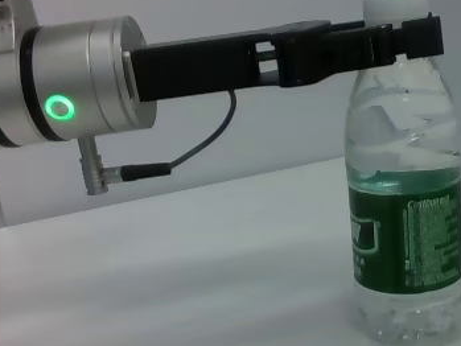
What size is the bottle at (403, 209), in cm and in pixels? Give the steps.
True size ≈ 15.1 cm
Opposite edges: (400, 57), (407, 342)
Size in pixels = sqrt((407 - 400)^2 + (342 - 57)^2) = 285 px
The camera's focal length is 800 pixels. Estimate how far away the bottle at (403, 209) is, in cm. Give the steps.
Depth = focal length * true size / size in pixels = 800 * 15.1 / 285 = 42.4 cm
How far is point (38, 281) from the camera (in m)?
0.586
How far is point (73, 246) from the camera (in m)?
0.666
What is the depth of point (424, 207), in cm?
40.4
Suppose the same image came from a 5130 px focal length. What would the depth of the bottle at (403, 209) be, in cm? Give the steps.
Depth = focal length * true size / size in pixels = 5130 * 15.1 / 285 = 271.8 cm
